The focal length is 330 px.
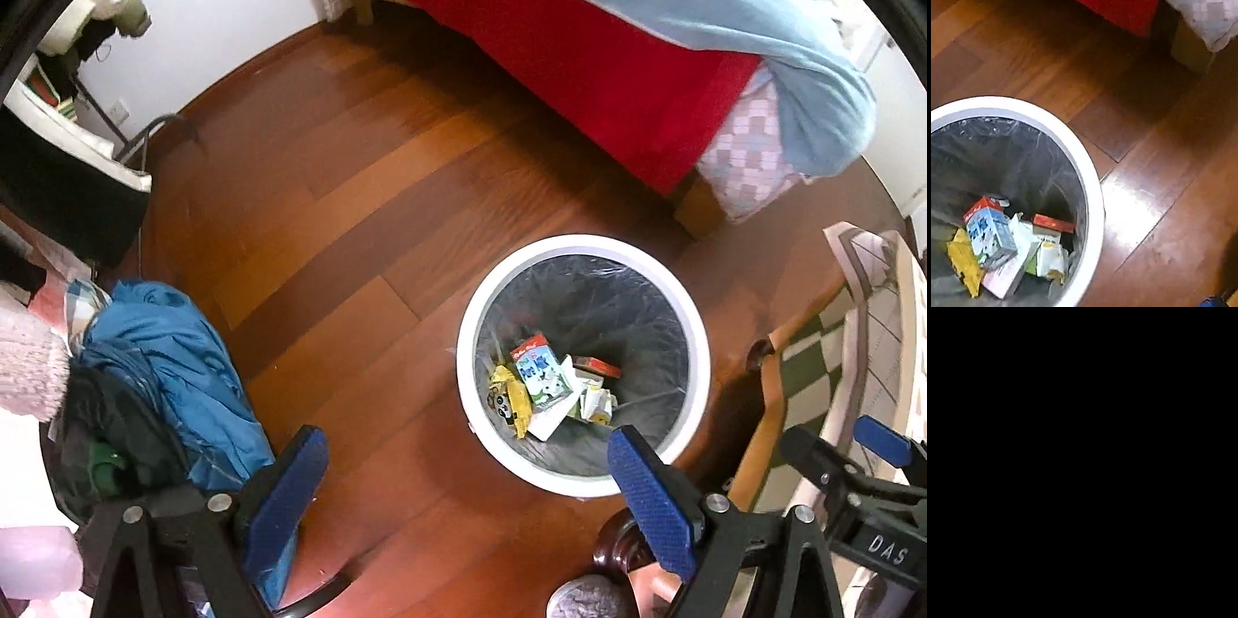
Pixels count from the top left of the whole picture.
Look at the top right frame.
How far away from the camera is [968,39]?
0.719m

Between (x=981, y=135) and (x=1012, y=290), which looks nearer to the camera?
(x=981, y=135)

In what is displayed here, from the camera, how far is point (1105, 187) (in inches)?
22.43

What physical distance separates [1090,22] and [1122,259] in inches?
20.48

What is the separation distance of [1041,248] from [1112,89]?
13.87 inches

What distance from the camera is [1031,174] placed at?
39.6 cm

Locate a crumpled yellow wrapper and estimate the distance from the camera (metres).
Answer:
(965, 268), 0.397 metres

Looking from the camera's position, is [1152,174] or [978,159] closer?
[978,159]

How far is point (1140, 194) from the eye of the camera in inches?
22.21

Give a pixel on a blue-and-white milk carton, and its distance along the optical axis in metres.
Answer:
(988, 239), 0.400 metres

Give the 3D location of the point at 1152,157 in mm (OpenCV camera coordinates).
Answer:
(123, 5, 591)

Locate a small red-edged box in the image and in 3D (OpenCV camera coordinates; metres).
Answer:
(1053, 225), at (-0.040, 0.095, 0.429)

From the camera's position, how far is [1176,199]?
1.838 ft

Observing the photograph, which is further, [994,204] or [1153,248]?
[1153,248]

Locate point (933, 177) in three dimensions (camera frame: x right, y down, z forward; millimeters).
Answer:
(-181, 25, 368)

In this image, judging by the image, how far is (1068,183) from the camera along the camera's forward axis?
34.2 cm

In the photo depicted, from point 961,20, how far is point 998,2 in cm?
10.5

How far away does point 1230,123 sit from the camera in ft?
2.029

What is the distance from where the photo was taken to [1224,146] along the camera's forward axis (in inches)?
23.56

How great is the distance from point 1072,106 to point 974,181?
0.276 metres
